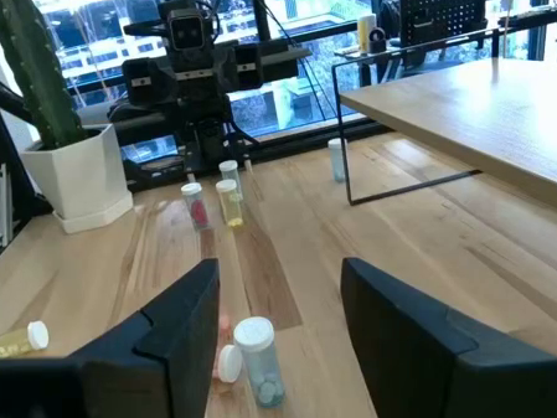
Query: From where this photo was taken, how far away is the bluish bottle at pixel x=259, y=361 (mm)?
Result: 261 mm.
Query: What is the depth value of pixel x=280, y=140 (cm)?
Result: 80.7 cm.
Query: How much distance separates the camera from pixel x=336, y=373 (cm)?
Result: 30.0 cm.
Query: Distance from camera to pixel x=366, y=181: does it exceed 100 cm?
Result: No.
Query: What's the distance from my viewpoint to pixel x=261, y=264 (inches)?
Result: 17.6 in.
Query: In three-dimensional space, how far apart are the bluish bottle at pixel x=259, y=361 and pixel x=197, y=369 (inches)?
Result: 7.7 in.
